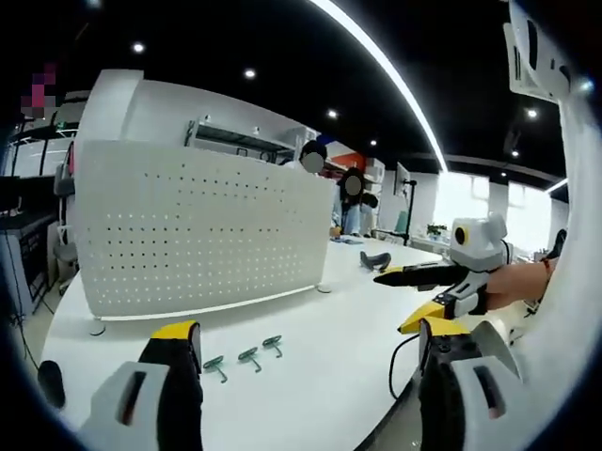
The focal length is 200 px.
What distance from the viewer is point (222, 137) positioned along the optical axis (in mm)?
2261

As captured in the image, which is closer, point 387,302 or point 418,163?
point 387,302

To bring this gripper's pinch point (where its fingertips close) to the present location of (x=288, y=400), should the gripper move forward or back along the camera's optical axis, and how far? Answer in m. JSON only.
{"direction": "forward", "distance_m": 0.092}

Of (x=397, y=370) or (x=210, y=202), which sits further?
(x=210, y=202)

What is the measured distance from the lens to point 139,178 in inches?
10.43

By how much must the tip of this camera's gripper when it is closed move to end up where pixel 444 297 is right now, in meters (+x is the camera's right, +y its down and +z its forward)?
(0.148, 0.020, 0.039)

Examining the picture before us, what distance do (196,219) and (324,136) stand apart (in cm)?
415.2

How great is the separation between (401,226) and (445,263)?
2026mm

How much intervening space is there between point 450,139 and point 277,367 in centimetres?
497.1

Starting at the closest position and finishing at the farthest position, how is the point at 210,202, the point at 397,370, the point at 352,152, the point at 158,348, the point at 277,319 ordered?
the point at 158,348, the point at 397,370, the point at 210,202, the point at 277,319, the point at 352,152

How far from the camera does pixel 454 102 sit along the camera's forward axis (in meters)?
2.031

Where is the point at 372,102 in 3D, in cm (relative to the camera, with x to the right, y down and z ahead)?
(116.2, -224.5, 284.5)

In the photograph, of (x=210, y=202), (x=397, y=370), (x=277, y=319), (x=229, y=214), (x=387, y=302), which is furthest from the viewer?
(x=387, y=302)

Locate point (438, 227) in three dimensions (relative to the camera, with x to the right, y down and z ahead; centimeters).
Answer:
(268.9, -4.9, 338.8)

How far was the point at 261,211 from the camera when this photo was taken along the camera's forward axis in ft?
1.557

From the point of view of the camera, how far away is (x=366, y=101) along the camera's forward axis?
2.855 m

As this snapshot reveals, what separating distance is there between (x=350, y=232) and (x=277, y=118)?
2.428 meters

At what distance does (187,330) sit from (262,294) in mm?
470

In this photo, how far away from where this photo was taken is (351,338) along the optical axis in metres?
0.399

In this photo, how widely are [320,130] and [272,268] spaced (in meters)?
3.960

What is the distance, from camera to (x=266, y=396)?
0.219 m

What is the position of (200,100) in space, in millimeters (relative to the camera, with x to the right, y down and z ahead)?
(-1499, -1857, 2092)

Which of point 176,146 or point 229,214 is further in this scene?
point 229,214

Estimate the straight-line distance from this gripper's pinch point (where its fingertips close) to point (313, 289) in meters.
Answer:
0.555

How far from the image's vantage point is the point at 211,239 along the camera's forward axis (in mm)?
399

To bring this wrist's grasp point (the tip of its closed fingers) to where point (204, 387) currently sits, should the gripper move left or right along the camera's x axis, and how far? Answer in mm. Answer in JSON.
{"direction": "left", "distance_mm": 153}

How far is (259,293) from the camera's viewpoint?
1.702 feet
